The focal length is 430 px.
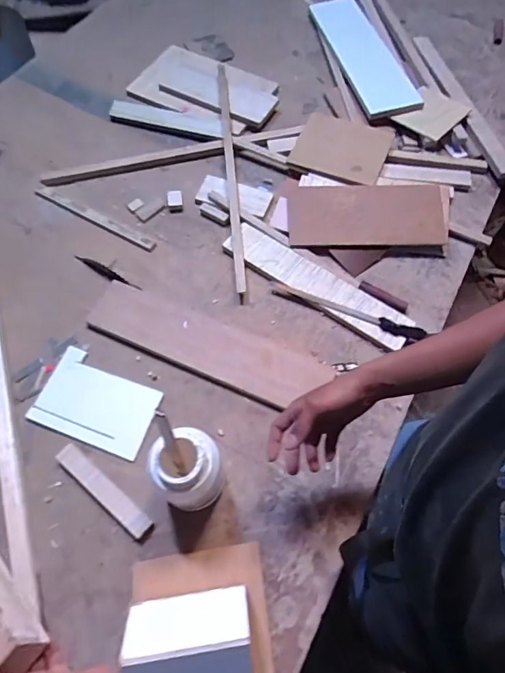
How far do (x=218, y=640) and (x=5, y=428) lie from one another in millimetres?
472

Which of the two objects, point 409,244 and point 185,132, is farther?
point 185,132

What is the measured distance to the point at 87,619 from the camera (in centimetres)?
59.8

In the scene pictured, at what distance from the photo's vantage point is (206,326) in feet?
2.65

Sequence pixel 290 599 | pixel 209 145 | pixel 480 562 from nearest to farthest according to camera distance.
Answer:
pixel 480 562 → pixel 290 599 → pixel 209 145

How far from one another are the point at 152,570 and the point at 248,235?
62.4 centimetres

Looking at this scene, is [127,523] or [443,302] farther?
[443,302]

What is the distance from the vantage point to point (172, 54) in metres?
1.16

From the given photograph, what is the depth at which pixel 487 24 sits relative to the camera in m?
1.31

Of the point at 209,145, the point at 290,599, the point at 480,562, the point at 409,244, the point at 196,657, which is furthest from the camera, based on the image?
the point at 209,145

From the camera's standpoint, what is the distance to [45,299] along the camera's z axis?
31.92 inches

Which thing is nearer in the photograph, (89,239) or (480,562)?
(480,562)

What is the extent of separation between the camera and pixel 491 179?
997mm

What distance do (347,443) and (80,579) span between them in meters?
0.46

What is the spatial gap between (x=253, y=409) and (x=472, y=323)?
14.90 inches

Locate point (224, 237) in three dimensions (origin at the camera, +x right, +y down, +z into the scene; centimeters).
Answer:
(-5.9, -21.1, 92.2)

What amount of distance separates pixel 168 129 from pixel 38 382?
67.4cm

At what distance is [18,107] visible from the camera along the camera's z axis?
43.45 inches

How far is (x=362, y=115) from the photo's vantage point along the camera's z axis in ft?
3.45

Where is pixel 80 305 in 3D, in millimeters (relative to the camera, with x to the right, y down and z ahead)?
(-327, -59, 825)

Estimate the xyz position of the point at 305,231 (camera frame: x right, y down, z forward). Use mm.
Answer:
(110, -217, 899)

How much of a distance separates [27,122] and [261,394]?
93.4cm

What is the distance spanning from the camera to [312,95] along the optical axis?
1.11 metres
